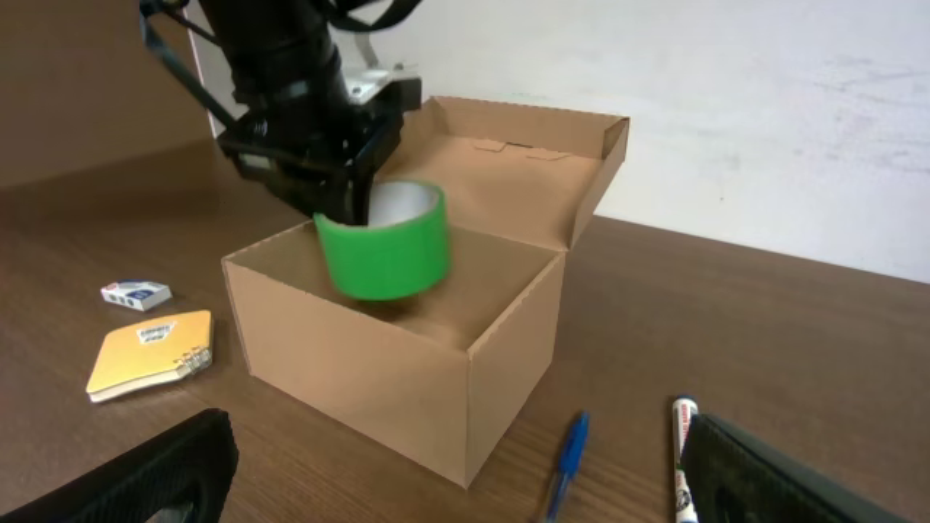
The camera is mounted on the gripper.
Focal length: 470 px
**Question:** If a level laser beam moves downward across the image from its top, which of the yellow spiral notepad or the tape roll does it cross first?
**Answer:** the tape roll

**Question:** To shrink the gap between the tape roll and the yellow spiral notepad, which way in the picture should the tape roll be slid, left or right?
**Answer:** left

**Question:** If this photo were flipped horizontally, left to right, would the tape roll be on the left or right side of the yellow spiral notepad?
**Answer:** left

